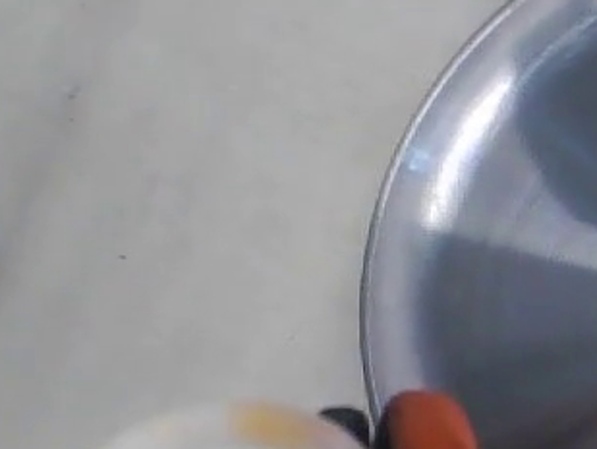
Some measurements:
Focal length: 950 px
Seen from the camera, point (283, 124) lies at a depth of 39.4 cm.
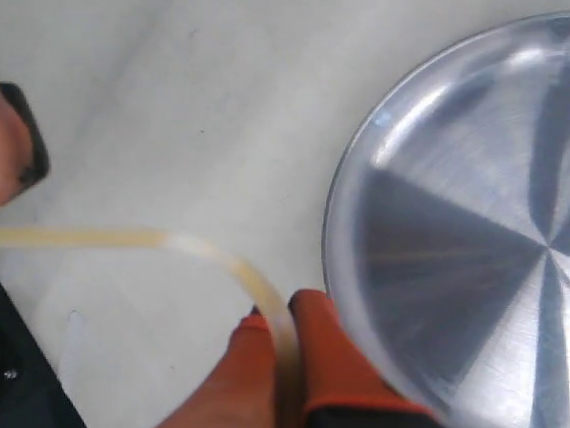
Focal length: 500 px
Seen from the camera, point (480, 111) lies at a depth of 30.6 cm.
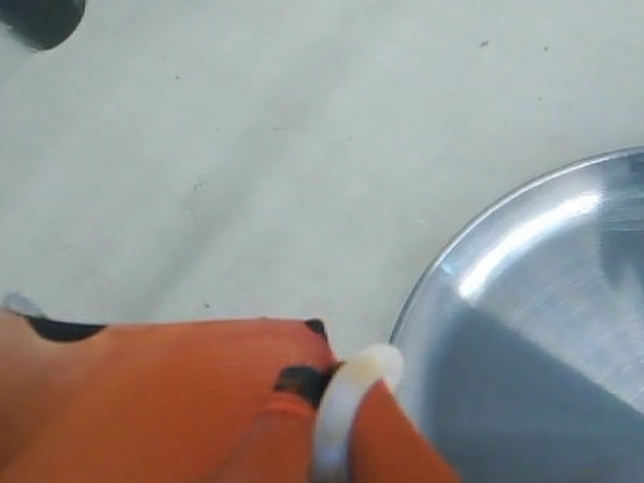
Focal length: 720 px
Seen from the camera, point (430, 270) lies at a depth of 36.7 cm.
